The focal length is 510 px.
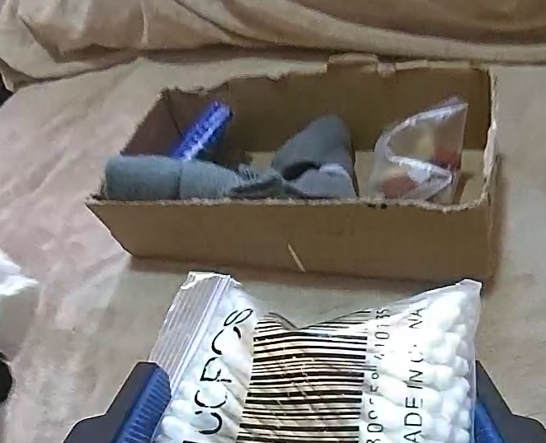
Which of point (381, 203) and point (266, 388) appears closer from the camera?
point (266, 388)

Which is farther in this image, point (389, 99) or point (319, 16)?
point (319, 16)

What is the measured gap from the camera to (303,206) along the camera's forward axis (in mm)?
254

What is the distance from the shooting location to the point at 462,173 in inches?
12.57

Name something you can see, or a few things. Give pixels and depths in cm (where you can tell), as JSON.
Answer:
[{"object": "blue packet", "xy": [200, 132], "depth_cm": 35.7}, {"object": "clear snack bag", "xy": [419, 165]}, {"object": "open cardboard box", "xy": [316, 231], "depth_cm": 27.0}]

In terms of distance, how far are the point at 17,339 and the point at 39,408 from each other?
18.4cm

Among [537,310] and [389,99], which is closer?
[537,310]

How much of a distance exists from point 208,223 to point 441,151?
14.4cm

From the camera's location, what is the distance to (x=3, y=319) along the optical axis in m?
0.17

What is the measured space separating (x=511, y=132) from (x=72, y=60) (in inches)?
24.53

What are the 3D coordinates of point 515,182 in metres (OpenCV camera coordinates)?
(0.162, -0.027, 0.314)

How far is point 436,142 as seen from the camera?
0.29 metres

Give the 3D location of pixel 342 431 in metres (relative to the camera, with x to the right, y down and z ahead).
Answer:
(0.012, 0.039, 0.087)

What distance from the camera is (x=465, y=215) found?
0.734ft

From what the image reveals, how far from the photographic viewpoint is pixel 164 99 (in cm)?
39.7

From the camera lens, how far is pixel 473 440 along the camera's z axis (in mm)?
87

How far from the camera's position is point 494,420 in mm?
86

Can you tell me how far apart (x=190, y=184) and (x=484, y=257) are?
170 mm
